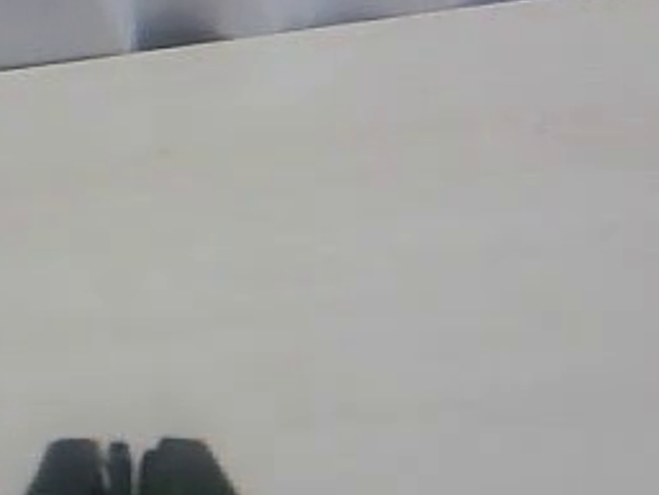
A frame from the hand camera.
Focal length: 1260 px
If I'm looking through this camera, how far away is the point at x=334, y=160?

57.4cm

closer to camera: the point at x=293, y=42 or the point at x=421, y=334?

the point at x=421, y=334

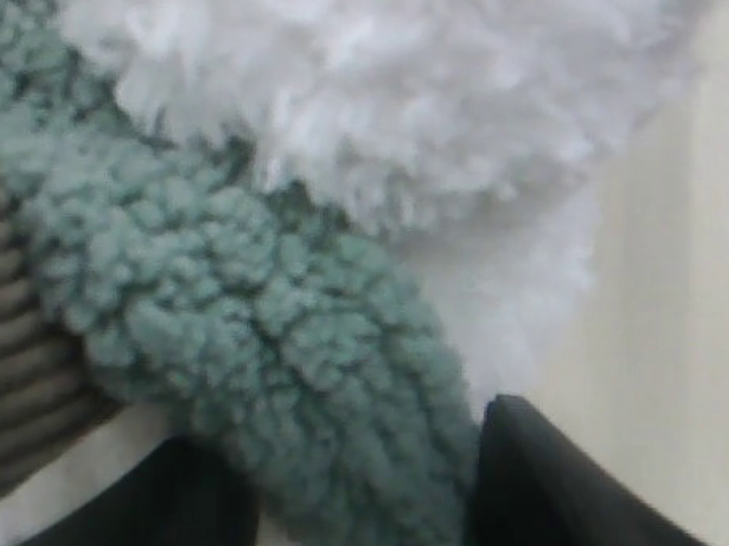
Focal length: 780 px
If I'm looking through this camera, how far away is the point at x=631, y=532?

7.7cm

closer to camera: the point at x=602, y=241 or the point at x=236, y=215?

the point at x=236, y=215

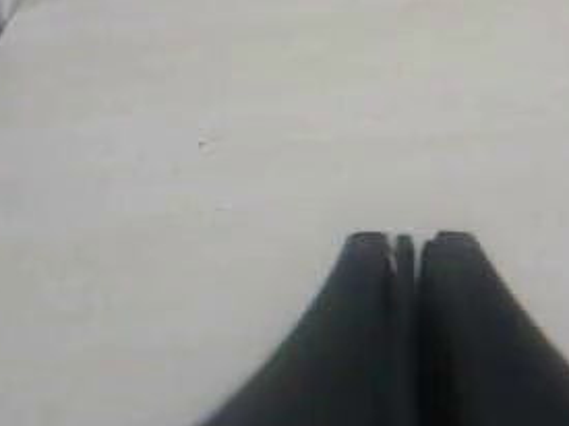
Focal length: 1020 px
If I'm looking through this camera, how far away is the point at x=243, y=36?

57.6cm

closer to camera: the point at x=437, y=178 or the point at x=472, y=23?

the point at x=437, y=178

